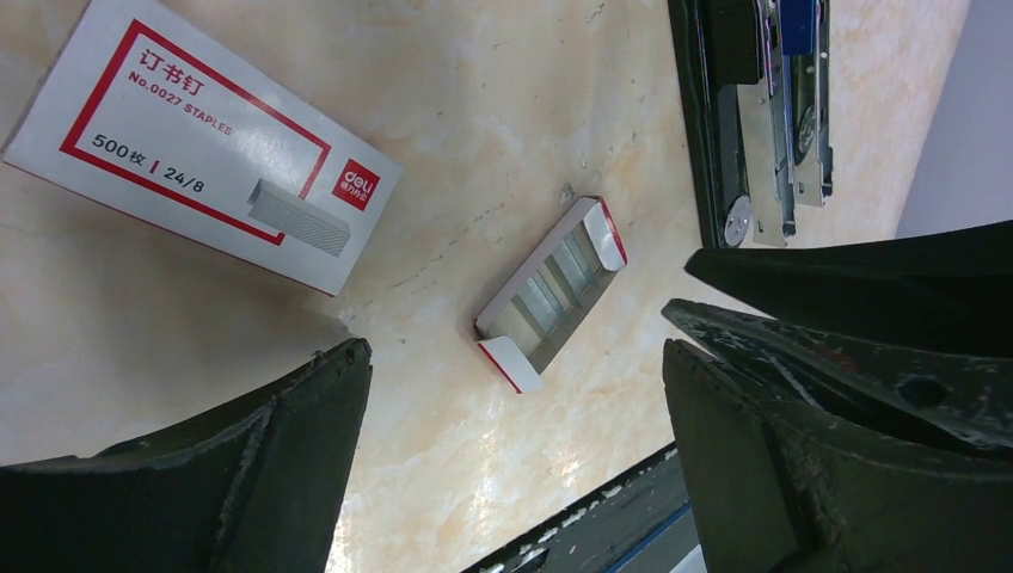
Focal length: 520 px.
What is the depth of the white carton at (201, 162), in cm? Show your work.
Physical size ~ 3.8 cm
Edges: (167, 230), (251, 66)
Apparent size = sqrt((251 - 167)**2 + (230 - 66)**2) = 184 px
Depth = focal length * physical size / apparent size = 520 * 3.8 / 184 = 10.7 cm
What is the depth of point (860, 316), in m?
0.160
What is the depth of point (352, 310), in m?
0.151
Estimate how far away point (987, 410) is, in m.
0.110
